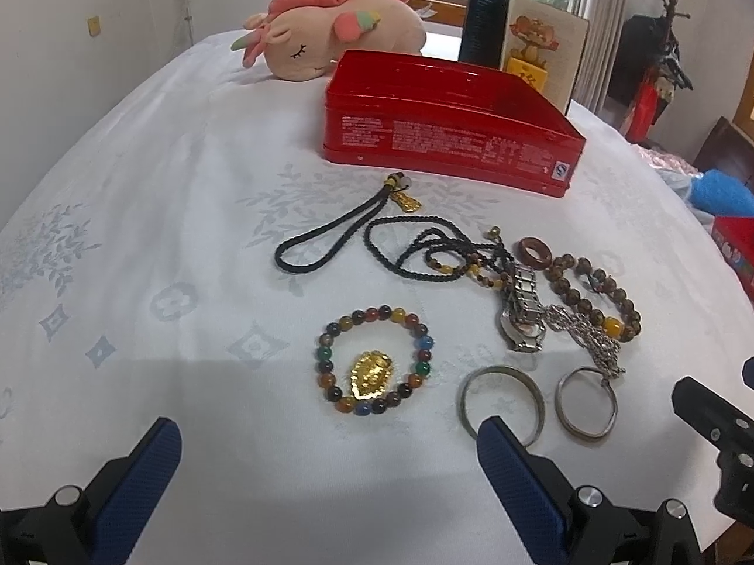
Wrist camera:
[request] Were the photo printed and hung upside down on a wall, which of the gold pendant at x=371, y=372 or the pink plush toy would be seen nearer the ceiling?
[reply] The gold pendant.
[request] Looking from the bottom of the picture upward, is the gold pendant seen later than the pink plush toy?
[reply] No.
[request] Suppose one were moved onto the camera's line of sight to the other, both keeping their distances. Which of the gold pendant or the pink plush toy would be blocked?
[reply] The pink plush toy.
